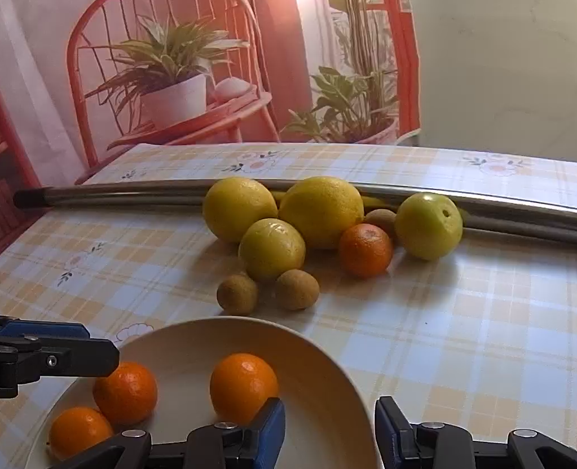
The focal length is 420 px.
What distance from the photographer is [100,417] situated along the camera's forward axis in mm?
200

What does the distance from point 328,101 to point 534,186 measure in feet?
2.470

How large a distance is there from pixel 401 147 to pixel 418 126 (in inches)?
33.92

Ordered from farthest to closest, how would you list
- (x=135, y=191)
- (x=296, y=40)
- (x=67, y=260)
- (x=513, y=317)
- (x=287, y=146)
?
(x=296, y=40) > (x=287, y=146) > (x=135, y=191) > (x=67, y=260) > (x=513, y=317)

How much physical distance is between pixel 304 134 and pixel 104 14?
0.564 m

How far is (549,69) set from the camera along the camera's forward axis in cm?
105.5

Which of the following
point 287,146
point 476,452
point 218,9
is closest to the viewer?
point 476,452

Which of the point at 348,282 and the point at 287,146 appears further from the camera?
the point at 287,146

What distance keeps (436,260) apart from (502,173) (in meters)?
0.159

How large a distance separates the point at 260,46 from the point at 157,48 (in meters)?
0.231

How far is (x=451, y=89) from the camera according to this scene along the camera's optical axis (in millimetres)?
1238

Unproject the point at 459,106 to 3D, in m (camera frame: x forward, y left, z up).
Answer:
(1.258, -0.543, 0.440)

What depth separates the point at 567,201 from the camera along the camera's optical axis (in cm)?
31.5

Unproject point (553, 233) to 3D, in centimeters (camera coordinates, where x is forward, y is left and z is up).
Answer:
(26.5, -19.1, 0.8)

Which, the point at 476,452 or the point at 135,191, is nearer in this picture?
the point at 476,452

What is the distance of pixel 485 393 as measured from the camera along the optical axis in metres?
0.190

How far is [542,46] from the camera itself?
3.371 ft

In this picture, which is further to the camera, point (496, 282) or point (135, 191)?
point (135, 191)

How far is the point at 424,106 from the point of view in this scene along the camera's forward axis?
130.1 cm

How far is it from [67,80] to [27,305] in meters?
0.495

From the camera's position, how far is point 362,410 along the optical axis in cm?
17.2

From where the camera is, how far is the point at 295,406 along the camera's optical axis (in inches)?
8.09

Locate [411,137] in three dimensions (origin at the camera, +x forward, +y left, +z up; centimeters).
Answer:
(123.7, -36.8, 30.8)
